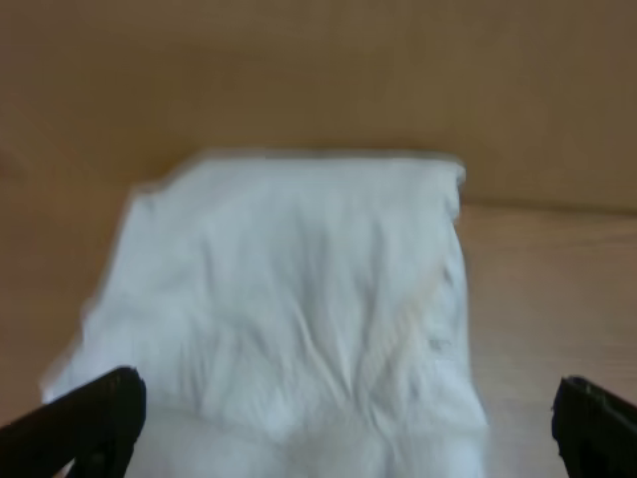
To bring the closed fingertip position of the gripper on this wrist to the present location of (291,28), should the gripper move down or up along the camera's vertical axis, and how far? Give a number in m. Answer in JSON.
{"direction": "up", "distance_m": 0.146}

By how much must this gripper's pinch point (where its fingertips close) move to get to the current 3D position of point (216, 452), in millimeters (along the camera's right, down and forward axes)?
(-63, 85, 149)

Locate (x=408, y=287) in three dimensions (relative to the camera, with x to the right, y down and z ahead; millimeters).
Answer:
(54, 29, 256)

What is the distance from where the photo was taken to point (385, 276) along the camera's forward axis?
0.855 ft

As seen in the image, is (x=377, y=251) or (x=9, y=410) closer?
(x=377, y=251)

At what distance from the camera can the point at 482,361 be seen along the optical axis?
314 mm

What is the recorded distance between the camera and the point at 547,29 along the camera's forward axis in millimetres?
218

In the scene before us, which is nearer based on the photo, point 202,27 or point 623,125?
point 202,27

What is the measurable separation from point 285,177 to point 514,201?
207 millimetres

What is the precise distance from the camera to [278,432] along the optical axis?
262mm

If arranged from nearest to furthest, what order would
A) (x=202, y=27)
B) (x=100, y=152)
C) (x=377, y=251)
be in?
(x=202, y=27), (x=377, y=251), (x=100, y=152)

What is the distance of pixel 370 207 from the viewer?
280mm

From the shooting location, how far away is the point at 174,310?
266mm

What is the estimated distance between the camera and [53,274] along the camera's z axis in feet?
1.159

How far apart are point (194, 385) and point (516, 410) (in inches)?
8.72

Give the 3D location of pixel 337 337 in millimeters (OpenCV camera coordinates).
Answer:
(12, 61, 268)

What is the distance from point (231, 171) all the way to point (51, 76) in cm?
12.1

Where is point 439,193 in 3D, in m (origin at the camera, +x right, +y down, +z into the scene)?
(0.080, -0.030, 0.279)

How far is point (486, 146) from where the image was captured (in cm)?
30.5

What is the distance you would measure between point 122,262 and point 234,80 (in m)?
0.142

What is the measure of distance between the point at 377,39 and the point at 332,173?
9.5 centimetres

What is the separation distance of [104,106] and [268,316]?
17.8cm

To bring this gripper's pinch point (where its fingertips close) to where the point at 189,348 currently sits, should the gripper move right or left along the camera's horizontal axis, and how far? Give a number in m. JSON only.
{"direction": "left", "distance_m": 0.081}

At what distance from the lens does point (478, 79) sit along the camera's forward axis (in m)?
0.251

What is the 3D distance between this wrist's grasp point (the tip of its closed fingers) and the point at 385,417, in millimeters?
176

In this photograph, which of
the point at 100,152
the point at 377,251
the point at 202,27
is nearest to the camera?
the point at 202,27
